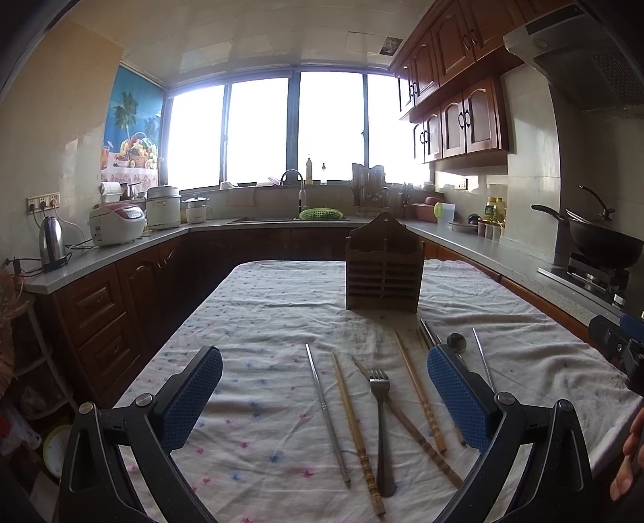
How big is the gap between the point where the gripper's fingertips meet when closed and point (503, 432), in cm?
9.9

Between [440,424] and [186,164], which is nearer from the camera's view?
[440,424]

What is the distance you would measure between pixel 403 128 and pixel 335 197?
961 mm

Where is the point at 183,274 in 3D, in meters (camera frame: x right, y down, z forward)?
(-0.917, -0.002, 1.403)

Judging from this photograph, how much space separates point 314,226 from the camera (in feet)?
4.844

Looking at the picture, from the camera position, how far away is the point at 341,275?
26.21 inches

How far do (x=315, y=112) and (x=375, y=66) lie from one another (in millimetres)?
776

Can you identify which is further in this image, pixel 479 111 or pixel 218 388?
pixel 479 111

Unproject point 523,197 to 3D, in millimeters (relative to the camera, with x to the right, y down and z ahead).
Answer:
(851, -336, 782)

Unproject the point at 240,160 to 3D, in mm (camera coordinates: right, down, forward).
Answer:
(-796, -1061, 2014)

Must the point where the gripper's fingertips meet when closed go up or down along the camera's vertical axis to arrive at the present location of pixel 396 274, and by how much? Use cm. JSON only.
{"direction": "up", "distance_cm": 3.5}

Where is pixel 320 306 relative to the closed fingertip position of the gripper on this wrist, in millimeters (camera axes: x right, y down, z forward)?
(-12, 27, 357)

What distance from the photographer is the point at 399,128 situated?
1.930 m

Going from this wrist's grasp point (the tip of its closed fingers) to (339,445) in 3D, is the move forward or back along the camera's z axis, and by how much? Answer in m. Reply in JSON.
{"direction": "forward", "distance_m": 0.062}

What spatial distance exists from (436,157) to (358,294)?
4.905ft

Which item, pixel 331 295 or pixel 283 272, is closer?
pixel 331 295

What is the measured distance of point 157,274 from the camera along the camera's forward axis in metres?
1.113

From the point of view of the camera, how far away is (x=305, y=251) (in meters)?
1.525

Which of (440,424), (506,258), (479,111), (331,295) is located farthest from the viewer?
(479,111)

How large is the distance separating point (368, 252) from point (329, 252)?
1.095 metres

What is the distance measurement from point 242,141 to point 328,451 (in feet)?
7.840

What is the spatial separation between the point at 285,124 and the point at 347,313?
2.089m

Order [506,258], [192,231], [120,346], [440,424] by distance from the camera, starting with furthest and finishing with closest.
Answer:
[192,231] > [120,346] > [506,258] > [440,424]

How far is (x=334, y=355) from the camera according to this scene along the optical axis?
1.098ft

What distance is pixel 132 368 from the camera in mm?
827

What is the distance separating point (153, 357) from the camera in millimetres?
294

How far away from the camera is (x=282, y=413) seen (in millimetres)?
230
